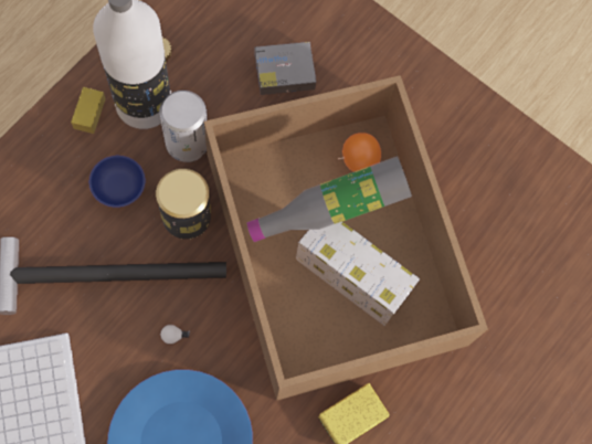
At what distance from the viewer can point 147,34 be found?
4.144ft

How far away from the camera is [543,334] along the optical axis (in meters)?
1.420

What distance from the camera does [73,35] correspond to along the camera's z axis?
240.7cm

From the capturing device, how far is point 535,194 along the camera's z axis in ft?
4.892

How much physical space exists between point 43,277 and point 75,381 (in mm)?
158

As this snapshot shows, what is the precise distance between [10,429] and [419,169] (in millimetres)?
692

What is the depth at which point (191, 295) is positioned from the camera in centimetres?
141.0

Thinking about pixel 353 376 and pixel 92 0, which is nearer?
pixel 353 376

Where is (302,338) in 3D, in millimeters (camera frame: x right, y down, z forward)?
(9, 173, 1395)

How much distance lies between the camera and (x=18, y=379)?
52.78 inches

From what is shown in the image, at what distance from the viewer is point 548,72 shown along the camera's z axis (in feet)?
8.041

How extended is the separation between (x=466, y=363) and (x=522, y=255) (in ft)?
0.645

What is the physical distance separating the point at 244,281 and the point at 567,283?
50.0 cm

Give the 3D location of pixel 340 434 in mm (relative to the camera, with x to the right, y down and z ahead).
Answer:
(63, 301, 1326)

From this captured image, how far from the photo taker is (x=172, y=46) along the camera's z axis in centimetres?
153.7
